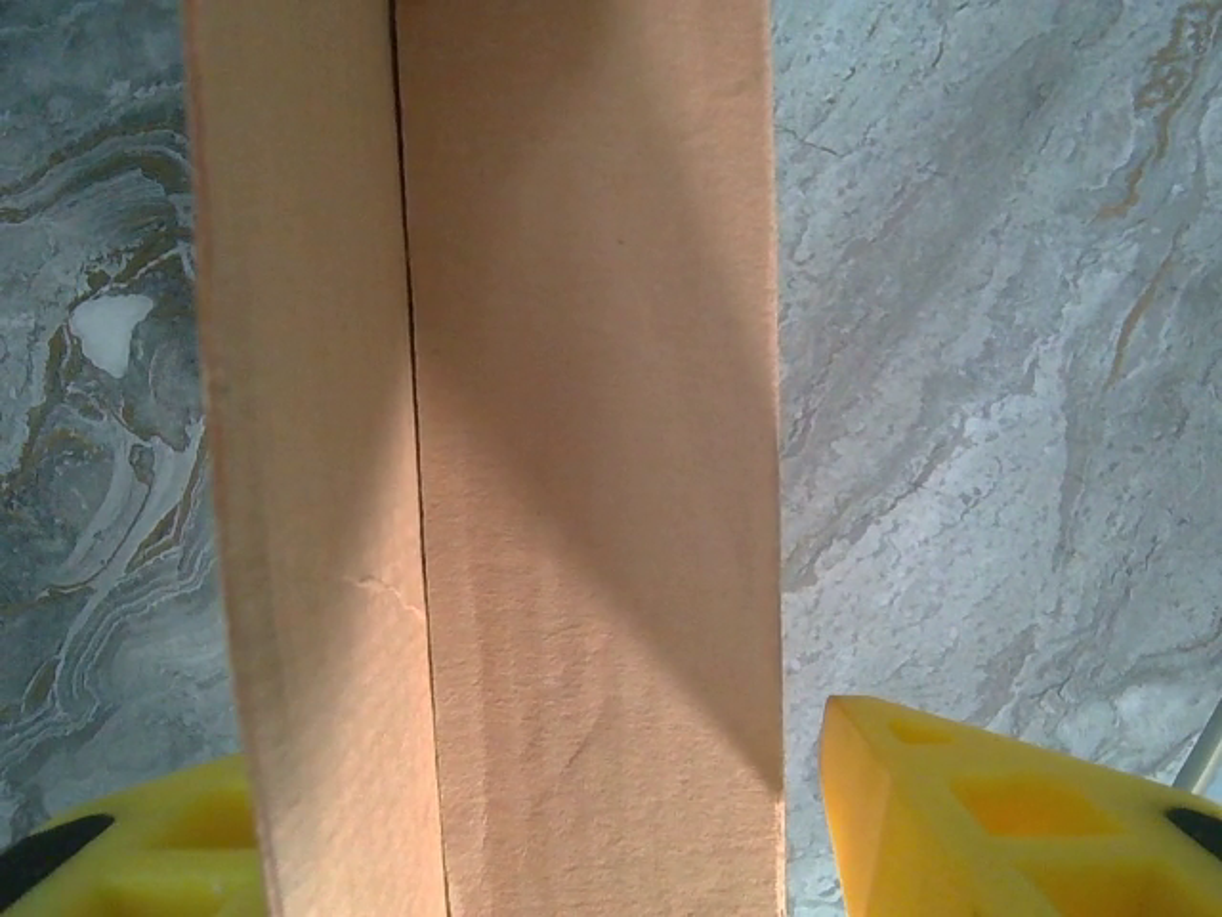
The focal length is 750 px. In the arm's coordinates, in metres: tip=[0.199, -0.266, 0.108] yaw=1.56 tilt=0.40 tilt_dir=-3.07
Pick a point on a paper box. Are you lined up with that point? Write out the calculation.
Paper box: at (573, 478)
Spot straight below the gripper: (630, 741)
Error right in the picture ≈ -0.005 m
Error up in the picture ≈ 0.033 m
Picture right, in the arm's axes = (cos(yaw), sin(yaw)) = (cos(1.56), sin(1.56)) = (0.011, 1.000)
Picture up, in the arm's axes = (-sin(yaw), cos(yaw)) = (-1.000, 0.011)
Move = error right × picture right + error up × picture up = -0.005 × (0.011, 1.000) + 0.033 × (-1.000, 0.011) = (-0.033, -0.005) m
Target = tip + move = (0.199, -0.266) + (-0.033, -0.005) = (0.166, -0.271) m
Length of the move = √((-0.033)² + (-0.005)²) = 0.033 m
Lined up (within 0.02 m)? 0.033 ≥ 0.02, so no
